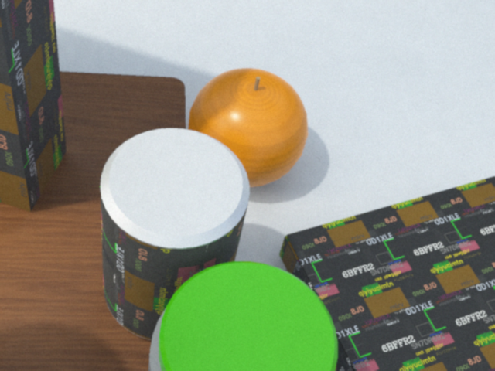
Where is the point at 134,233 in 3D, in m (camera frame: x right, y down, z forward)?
(-0.053, 0.022, 0.367)

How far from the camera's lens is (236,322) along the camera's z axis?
0.36 meters

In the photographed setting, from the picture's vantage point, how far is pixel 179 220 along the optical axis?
14.62 inches

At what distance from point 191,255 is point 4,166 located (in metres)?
0.15

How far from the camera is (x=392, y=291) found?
18.35 inches

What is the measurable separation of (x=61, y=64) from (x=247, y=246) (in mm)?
200

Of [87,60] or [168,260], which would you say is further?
[87,60]

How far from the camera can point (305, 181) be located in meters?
0.54

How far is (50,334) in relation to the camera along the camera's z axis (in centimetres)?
44.6

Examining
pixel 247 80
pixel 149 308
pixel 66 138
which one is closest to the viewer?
pixel 149 308

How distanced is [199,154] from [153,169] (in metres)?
0.03

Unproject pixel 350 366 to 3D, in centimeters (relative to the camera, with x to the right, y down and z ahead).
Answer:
(5.7, 10.1, 43.5)

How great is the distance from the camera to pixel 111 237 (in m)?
0.39

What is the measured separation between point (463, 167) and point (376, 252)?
0.410ft

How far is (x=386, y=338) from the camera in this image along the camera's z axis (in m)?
0.45

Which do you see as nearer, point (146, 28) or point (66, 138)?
point (66, 138)

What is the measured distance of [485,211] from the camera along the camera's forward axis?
51.2cm

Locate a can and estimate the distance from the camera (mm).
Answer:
(166, 219), 371 mm
